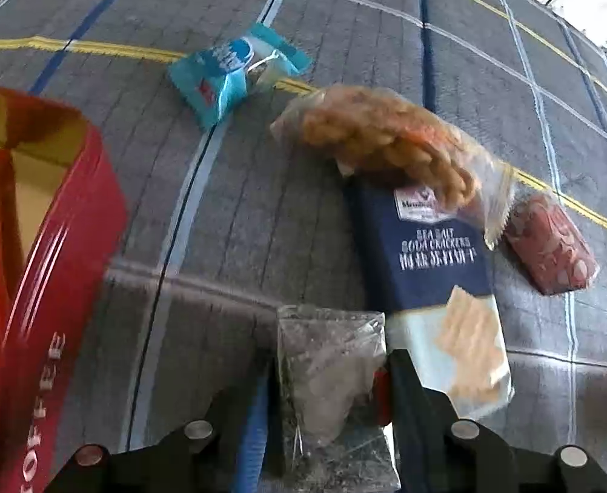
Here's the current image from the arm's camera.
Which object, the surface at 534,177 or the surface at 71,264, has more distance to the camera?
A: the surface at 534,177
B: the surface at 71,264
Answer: A
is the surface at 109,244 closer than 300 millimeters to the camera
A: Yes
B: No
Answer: A
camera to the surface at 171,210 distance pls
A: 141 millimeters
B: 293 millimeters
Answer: A
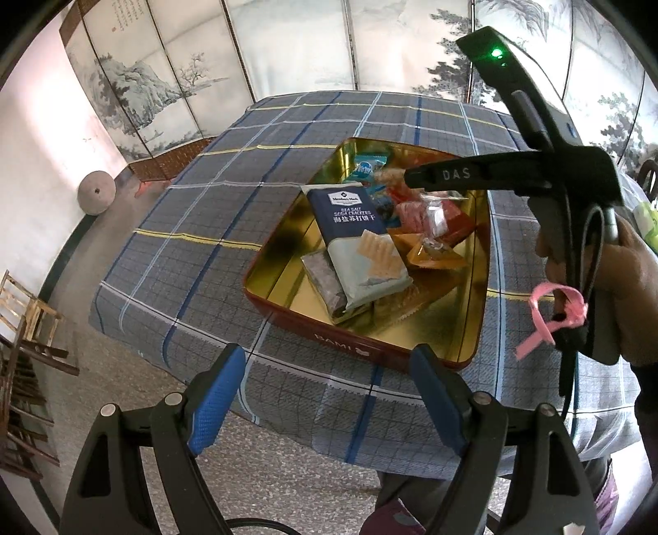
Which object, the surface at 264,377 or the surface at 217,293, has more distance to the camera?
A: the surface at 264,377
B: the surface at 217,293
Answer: B
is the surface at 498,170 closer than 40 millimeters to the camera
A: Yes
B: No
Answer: B
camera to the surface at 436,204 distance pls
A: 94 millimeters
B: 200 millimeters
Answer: B
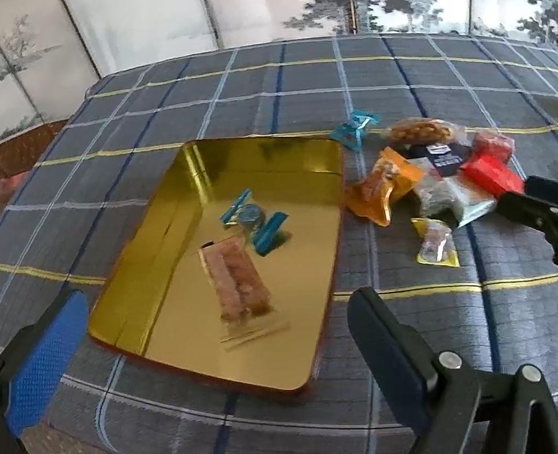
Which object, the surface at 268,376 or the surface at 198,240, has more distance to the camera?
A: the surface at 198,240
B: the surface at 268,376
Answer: A
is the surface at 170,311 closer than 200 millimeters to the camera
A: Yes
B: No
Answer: B
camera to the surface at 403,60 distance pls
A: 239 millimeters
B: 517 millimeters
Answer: B
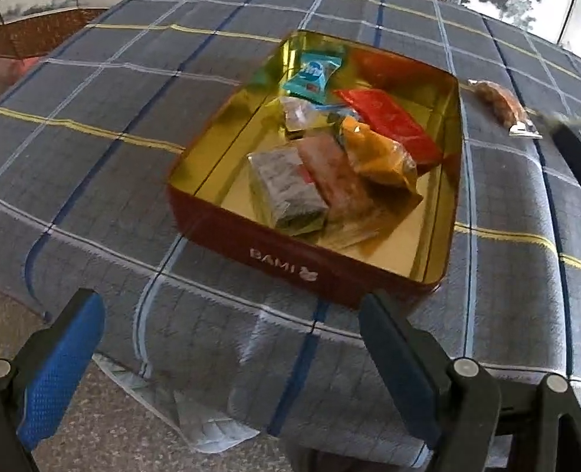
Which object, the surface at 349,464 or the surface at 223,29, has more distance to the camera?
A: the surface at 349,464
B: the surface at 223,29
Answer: B
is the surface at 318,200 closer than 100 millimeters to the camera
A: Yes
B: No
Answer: B
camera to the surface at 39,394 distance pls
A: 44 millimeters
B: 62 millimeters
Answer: B
